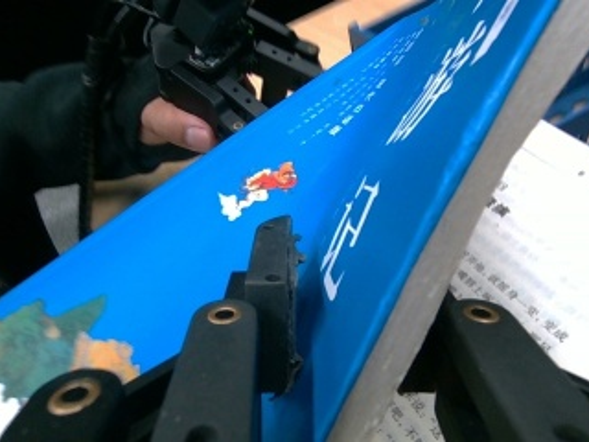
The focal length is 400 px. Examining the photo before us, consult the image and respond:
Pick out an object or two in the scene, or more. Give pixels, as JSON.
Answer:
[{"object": "cover", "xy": [183, 256]}, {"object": "white printed page", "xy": [569, 256]}]

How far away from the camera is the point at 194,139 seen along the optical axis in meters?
0.241

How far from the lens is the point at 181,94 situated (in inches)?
9.20

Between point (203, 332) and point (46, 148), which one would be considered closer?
point (203, 332)

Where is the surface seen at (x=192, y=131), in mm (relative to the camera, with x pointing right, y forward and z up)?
(-61, 240, 54)

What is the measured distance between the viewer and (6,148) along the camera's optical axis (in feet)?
1.061

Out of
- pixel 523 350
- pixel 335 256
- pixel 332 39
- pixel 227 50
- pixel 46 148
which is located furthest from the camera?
pixel 332 39

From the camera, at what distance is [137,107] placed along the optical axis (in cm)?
27.4

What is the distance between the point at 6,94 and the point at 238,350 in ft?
1.197

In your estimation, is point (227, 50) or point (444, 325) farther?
point (227, 50)

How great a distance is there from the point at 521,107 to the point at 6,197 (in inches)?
16.37

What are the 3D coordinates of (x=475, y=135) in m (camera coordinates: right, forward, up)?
(0.028, 0.062, 0.013)

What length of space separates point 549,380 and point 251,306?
4.7 centimetres

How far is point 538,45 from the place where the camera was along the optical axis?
0.242 ft

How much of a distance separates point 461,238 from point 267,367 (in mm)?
43

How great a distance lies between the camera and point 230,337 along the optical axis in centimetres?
6.4

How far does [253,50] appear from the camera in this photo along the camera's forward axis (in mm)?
251

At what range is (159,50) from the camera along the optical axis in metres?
0.227
